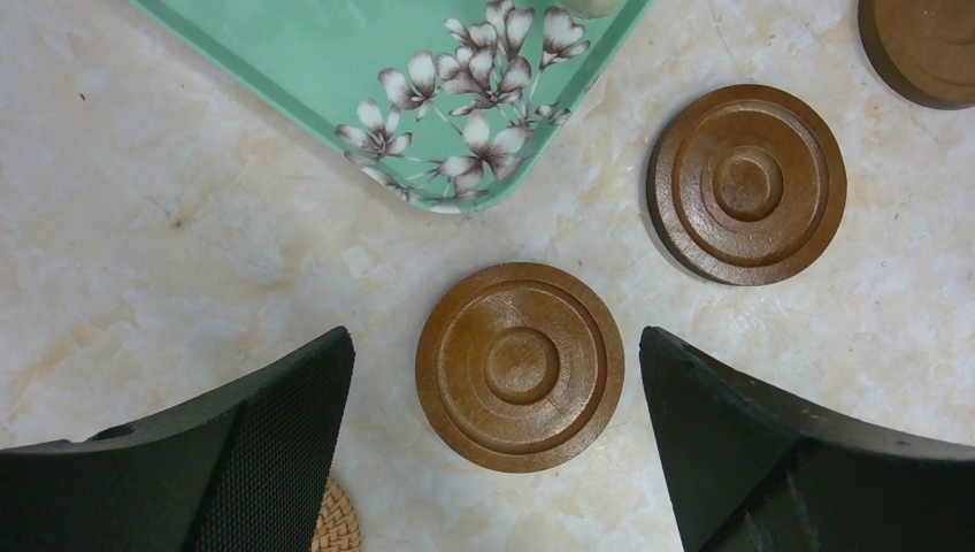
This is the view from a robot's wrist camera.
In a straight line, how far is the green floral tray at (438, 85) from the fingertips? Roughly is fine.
17 cm

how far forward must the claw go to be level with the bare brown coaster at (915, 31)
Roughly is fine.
20 cm

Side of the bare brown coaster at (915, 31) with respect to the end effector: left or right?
right

